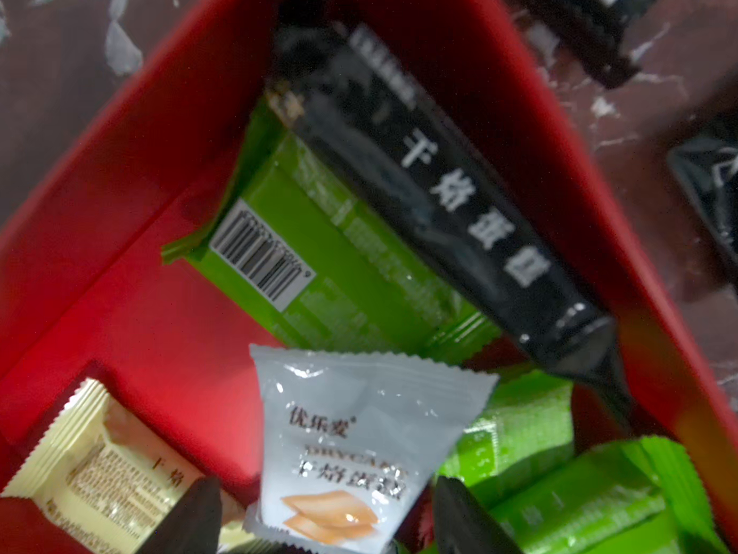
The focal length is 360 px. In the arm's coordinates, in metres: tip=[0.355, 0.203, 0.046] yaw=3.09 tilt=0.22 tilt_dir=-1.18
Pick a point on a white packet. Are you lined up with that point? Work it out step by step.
White packet: pixel (354, 442)
Going straight down, the gripper lands at: (329, 477)
Error right in the image ≈ 0.006 m
Error up in the image ≈ 0.012 m
Image right, in the arm's axes = (cos(yaw), sin(yaw)) = (cos(3.09), sin(3.09)) = (-0.999, 0.052)
Image up, in the arm's axes = (-sin(yaw), cos(yaw)) = (-0.052, -0.999)
Move = error right * image right + error up * image up = 0.006 * (-0.999, 0.052) + 0.012 * (-0.052, -0.999) = (-0.007, -0.012) m
Target = tip + move = (0.355, 0.203) + (-0.007, -0.012) = (0.348, 0.191) m
Length of the move = sqrt((-0.007)^2 + (-0.012)^2) = 0.014 m
Lined up (within 0.02 m)? 0.014 < 0.02, so yes
